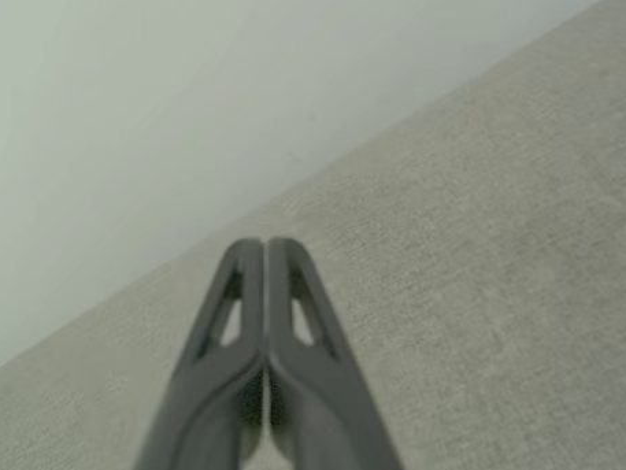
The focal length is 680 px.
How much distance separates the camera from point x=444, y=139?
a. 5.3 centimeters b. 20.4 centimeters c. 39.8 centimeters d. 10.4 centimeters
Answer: c
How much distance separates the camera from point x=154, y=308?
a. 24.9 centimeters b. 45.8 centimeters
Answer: b
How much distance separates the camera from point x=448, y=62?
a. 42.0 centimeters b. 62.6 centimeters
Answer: b
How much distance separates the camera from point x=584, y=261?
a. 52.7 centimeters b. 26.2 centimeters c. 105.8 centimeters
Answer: b
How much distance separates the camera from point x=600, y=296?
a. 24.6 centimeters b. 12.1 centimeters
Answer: a
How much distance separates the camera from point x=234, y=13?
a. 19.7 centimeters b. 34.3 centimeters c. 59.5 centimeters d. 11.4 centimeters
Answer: c
